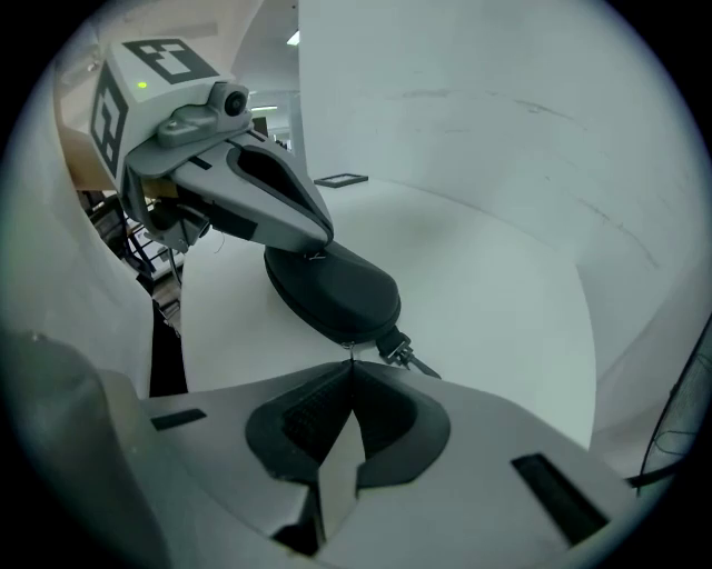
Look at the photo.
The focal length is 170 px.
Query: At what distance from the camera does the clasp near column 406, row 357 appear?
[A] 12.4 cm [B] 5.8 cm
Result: A
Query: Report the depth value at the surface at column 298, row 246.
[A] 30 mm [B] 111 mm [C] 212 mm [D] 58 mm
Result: B
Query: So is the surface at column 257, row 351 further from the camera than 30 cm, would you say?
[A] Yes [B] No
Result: B
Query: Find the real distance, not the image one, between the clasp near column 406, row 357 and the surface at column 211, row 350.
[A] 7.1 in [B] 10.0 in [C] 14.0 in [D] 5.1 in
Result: A
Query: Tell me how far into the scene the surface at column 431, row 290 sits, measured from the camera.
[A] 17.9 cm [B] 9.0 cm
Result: A
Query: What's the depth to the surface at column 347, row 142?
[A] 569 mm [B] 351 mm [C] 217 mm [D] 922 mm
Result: A
